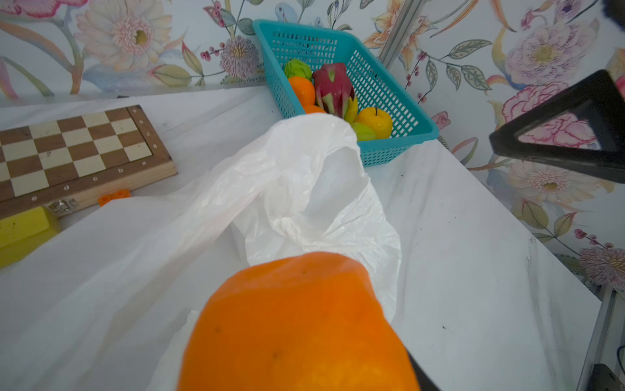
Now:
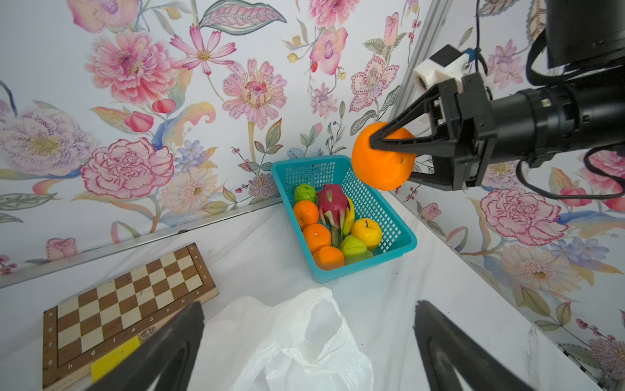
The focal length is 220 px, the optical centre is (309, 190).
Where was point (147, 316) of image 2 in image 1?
[60, 184]
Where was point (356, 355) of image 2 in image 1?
[384, 227]
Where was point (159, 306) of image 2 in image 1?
[81, 173]
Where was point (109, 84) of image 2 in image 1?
out of view
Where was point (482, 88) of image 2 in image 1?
moved
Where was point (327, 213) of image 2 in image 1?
[326, 97]
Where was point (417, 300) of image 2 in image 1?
[423, 203]
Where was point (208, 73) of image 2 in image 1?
out of view
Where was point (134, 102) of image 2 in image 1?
out of view
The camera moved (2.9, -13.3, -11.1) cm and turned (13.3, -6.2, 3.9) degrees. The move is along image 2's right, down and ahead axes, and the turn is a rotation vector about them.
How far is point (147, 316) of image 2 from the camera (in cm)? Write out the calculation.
Same point in image 1: (60, 184)
Lens distortion: small, but non-square pixels can throw off triangulation
Depth ≈ 38.2 cm
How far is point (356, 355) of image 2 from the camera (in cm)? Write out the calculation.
Same point in image 1: (384, 227)
Lens distortion: small, but non-square pixels can throw off triangulation
Depth ≈ 28.9 cm
